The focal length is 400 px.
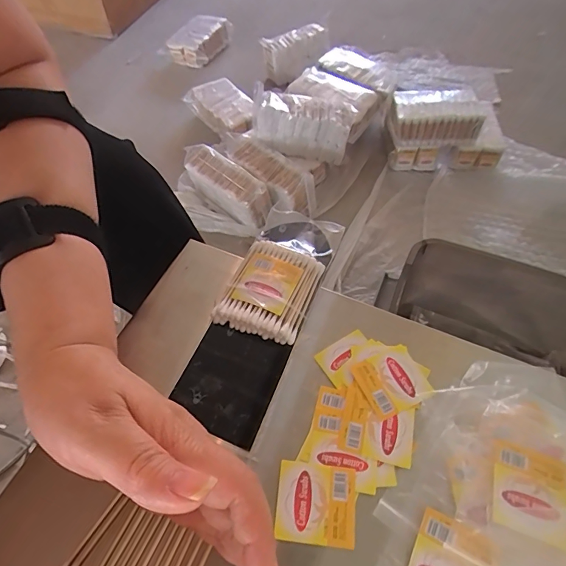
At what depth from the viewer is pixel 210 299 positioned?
29.7 cm

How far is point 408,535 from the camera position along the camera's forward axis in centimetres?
21.6

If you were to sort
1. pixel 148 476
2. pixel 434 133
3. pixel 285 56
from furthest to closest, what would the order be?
1. pixel 285 56
2. pixel 434 133
3. pixel 148 476

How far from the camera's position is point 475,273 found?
27.81 inches

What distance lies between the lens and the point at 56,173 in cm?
24.9

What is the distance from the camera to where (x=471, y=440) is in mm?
232

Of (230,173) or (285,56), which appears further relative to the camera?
(285,56)

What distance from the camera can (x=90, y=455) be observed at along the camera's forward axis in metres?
0.16

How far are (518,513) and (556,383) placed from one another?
0.09m

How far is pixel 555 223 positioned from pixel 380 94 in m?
0.51

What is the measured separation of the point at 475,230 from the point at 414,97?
35.2cm

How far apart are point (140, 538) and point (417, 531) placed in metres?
0.15

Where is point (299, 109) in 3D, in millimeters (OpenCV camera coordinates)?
(36, -378, 878)

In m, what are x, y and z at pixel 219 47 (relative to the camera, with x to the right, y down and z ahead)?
(-0.206, -0.762, 1.308)

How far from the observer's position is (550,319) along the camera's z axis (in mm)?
708

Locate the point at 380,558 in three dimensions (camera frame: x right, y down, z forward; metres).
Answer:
(0.051, 0.143, 0.210)

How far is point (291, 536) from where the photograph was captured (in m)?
0.22

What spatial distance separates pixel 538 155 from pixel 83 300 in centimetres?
116.8

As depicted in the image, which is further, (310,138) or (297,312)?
(310,138)

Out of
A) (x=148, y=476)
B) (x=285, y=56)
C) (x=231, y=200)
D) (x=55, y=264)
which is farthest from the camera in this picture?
(x=285, y=56)

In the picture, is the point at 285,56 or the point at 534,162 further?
the point at 285,56

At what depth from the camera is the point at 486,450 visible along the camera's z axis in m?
0.23

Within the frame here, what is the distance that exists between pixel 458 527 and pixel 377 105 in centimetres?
95.9
